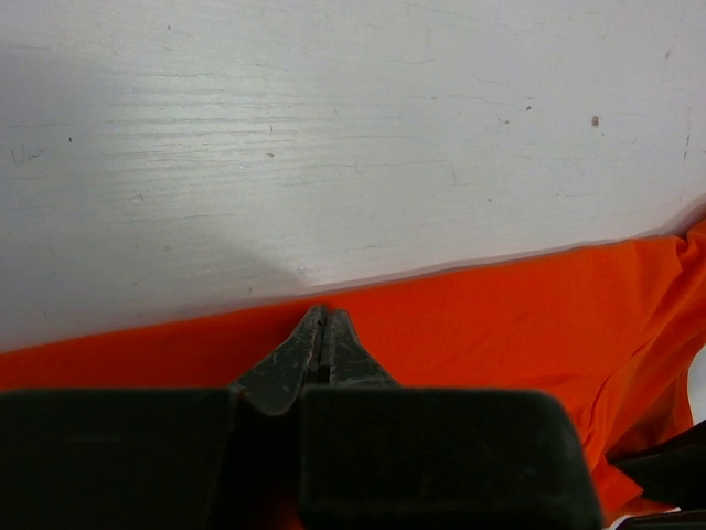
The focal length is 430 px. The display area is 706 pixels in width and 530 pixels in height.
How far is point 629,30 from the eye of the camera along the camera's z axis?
22.1 cm

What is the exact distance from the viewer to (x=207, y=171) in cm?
12.9

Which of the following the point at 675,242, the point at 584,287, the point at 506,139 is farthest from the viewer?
the point at 675,242

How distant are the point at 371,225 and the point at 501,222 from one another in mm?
75

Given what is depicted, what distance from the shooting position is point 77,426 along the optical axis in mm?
33

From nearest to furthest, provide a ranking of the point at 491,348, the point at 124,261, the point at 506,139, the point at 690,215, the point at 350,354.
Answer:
the point at 350,354 → the point at 124,261 → the point at 506,139 → the point at 491,348 → the point at 690,215

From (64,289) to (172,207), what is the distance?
1.43 inches

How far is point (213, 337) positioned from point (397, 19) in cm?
12.6

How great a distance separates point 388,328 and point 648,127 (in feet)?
0.679

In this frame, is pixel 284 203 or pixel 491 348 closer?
pixel 284 203

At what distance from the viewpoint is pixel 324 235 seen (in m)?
0.155

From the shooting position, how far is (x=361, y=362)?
0.309 ft

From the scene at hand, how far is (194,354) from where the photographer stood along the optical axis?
143 millimetres

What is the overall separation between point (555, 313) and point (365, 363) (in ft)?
0.596

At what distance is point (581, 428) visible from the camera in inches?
10.46

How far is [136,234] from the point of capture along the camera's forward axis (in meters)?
0.123

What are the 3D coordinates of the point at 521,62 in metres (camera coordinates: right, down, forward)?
(0.076, -0.089, 0.186)

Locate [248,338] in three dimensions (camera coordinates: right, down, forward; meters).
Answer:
(-0.033, 0.024, 0.150)

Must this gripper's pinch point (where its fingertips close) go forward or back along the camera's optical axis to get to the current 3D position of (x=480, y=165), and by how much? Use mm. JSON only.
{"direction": "forward", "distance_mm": 38}

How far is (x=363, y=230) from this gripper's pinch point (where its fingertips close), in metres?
0.036

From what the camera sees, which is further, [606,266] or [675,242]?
[675,242]

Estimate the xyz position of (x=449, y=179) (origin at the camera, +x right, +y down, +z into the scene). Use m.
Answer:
(0.044, -0.037, 0.180)

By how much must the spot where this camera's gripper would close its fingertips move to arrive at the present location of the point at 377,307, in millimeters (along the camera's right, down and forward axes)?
(19, -1, 26)

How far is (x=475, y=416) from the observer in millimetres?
33

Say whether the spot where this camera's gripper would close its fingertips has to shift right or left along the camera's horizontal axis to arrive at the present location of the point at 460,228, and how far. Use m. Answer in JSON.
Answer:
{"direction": "right", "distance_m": 0.056}

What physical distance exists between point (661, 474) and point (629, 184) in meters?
0.199

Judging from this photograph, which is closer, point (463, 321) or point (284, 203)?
point (284, 203)
